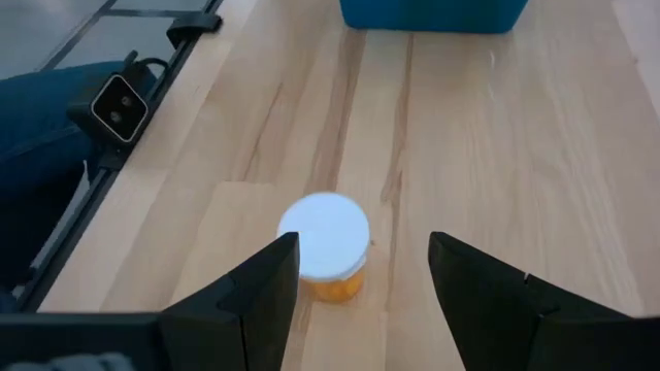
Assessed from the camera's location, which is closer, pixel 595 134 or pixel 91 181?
pixel 595 134

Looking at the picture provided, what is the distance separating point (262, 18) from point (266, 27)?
0.066ft

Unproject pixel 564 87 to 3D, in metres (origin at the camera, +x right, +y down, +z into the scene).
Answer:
(0.195, -0.084, 0.277)

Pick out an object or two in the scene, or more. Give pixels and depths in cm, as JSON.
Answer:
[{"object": "lone medicine bottle", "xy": [327, 245], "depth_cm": 15.6}]

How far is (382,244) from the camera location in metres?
0.22

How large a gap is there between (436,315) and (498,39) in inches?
10.46

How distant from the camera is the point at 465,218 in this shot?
0.23 metres

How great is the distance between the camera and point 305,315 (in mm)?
204

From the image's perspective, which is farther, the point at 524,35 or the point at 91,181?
the point at 524,35

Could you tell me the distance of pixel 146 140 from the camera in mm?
294

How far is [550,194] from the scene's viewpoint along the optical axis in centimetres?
22.9

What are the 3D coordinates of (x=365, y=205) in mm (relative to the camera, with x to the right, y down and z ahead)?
(24, 13, 239)

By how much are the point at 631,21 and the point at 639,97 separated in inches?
4.04

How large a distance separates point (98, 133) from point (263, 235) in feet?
0.52

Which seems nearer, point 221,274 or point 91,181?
point 221,274

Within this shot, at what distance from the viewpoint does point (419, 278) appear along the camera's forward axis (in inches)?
8.20

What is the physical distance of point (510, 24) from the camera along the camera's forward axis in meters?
0.31

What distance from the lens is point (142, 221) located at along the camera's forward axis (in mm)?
252
